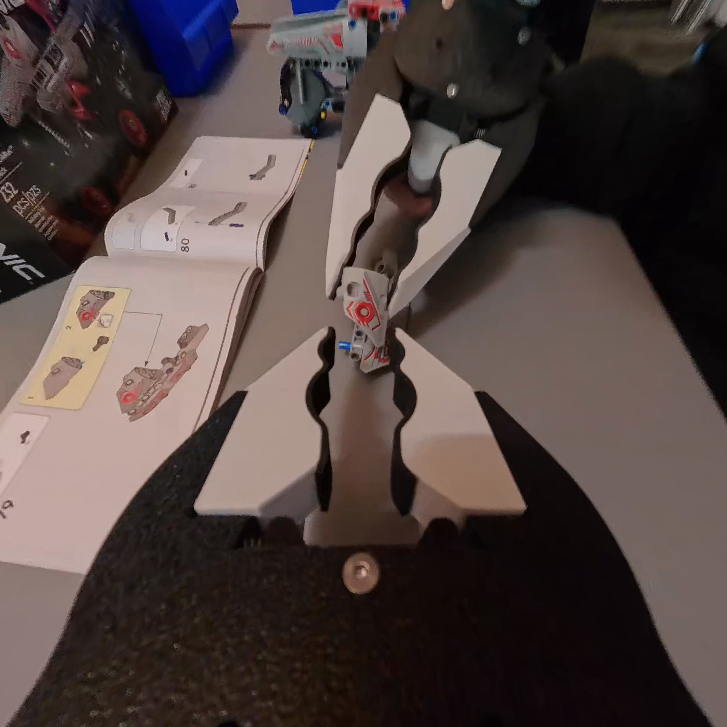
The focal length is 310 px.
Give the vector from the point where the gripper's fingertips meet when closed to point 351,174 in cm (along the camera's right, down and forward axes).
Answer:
(-0.6, -8.2, 0.2)

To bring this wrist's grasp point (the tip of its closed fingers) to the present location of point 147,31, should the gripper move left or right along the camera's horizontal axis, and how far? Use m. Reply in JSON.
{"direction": "left", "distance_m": 0.226}

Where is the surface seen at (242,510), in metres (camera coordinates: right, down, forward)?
(-0.025, 0.030, 0.063)

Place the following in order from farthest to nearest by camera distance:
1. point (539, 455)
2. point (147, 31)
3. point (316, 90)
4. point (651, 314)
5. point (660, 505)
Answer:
point (147, 31) > point (316, 90) > point (651, 314) > point (660, 505) > point (539, 455)

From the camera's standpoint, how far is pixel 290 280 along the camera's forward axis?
231mm

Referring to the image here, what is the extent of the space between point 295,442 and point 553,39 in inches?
52.69

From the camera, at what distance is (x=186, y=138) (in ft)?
1.091

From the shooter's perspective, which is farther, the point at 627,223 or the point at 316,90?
the point at 316,90

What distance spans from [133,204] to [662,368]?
1.322 feet

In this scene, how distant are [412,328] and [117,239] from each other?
236 mm

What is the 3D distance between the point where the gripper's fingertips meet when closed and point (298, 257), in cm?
12.4

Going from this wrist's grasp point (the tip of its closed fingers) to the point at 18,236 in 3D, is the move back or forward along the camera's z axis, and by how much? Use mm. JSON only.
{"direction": "forward", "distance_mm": 53}

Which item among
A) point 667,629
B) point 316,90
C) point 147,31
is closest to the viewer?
point 667,629

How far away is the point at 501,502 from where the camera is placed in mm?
65

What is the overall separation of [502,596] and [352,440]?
0.127m

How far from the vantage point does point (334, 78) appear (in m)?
0.378

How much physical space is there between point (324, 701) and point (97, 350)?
23.7 cm

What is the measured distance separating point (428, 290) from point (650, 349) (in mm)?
144

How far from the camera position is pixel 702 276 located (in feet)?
0.629

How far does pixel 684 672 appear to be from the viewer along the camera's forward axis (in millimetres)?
122

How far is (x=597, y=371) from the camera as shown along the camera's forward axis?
0.187 m

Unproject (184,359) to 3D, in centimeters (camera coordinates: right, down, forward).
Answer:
(-11.3, -0.2, 19.2)

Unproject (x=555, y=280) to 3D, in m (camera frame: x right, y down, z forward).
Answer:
(0.140, -0.060, 0.223)

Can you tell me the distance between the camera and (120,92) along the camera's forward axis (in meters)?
0.277

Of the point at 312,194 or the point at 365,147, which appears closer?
the point at 365,147

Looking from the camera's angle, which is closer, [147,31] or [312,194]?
[312,194]

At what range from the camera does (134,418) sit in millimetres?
178
